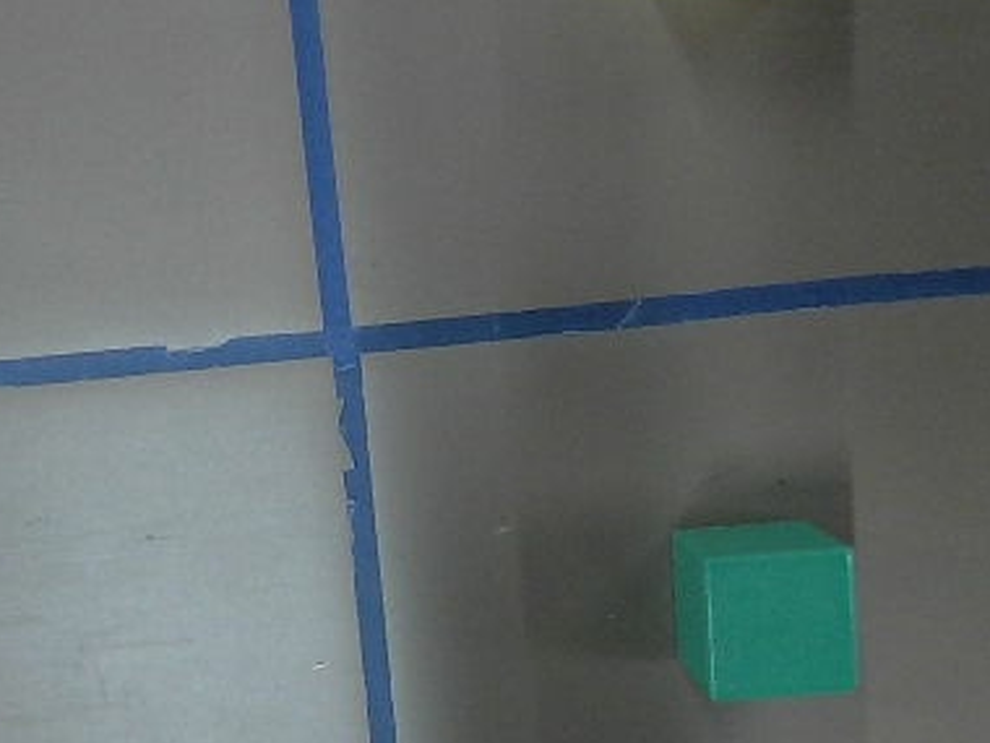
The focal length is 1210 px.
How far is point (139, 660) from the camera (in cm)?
45.2
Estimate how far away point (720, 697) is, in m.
0.400
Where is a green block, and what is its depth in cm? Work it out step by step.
Pixel: (767, 590)
Edge pixels: (676, 615), (852, 606)
Size in the image = sqrt((852 - 676)^2 + (615 - 606)^2) = 176 px
Physical size: about 6.0 cm
Depth = focal length * physical size / size in the image = 1210 * 6.0 / 176 = 41.2 cm
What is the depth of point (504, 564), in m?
0.445
